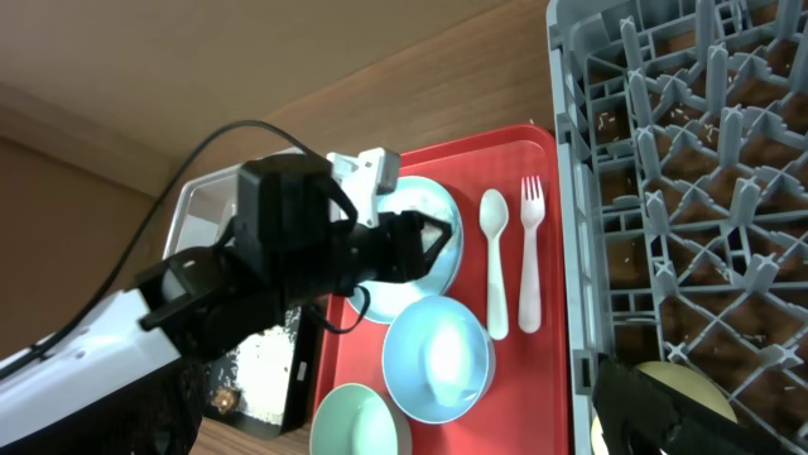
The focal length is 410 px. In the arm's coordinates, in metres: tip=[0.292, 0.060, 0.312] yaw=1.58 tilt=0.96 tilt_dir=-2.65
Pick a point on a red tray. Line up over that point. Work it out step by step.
Red tray: at (514, 424)
Going straight down, the gripper lands at: (610, 387)
Offset right in the image: about -0.087 m
Offset up in the image: about -0.031 m
Image right, in the arm's axes = (cos(yaw), sin(yaw)) = (cos(1.58), sin(1.58)) = (-0.009, 1.000)
Image up, in the arm's axes = (-sin(yaw), cos(yaw)) = (-1.000, -0.009)
Move = offset right * image right + offset up * image up = -0.087 * (-0.009, 1.000) + (-0.031) * (-1.000, -0.009) = (0.032, -0.087) m
Goal = tip + move = (0.292, 0.060) + (0.032, -0.087) = (0.324, -0.027) m
Length of the move = sqrt(0.032^2 + (-0.087)^2) = 0.093 m
Lined up before the move (within 0.02 m)? 0.093 >= 0.02, so no
